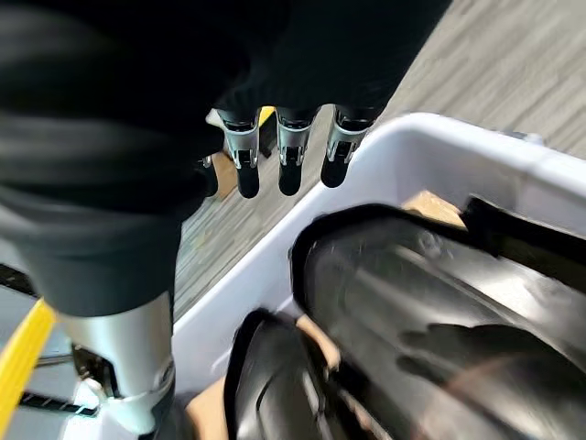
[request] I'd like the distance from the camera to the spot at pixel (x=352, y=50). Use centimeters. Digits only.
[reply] 6.9
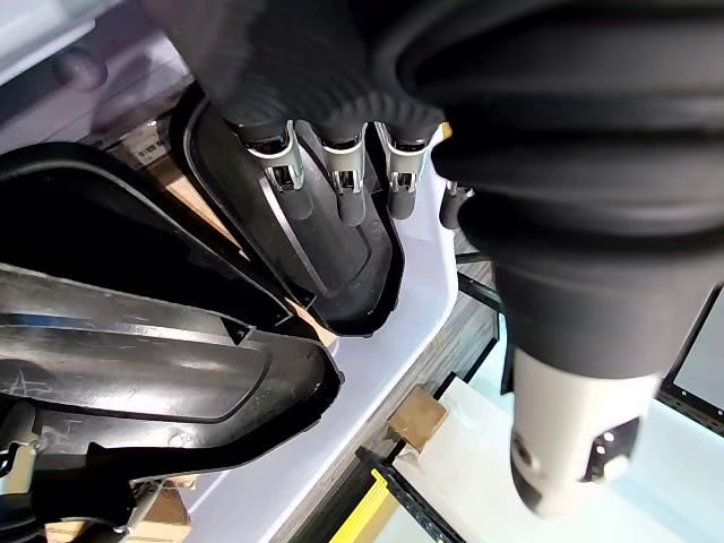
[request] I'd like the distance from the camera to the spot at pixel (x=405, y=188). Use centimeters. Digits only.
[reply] 15.8
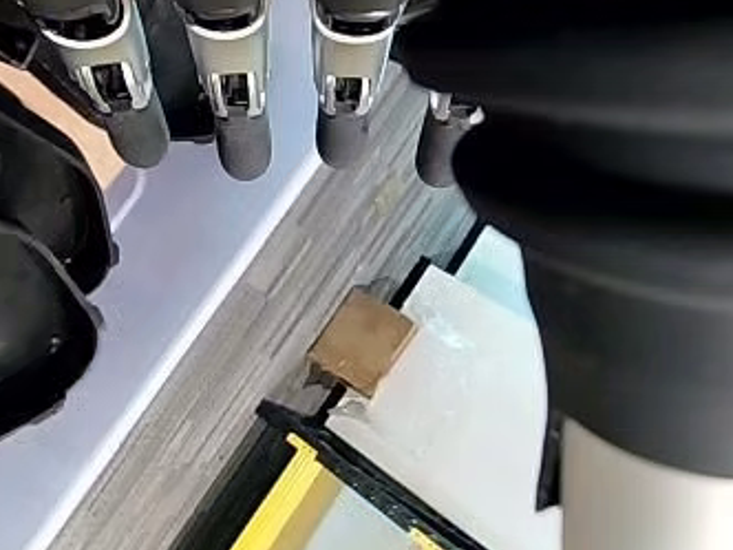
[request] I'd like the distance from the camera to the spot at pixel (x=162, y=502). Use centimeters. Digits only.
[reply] 126.8
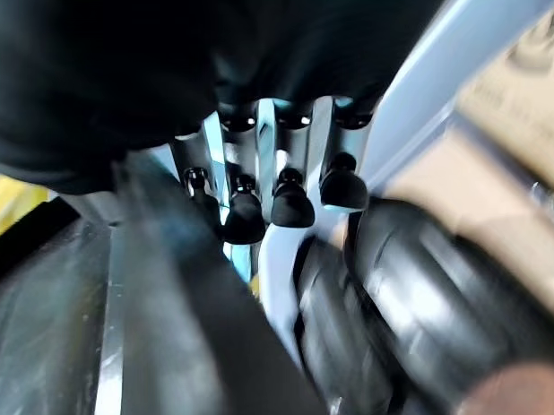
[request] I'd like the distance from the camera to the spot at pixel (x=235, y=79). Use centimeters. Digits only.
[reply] 6.2
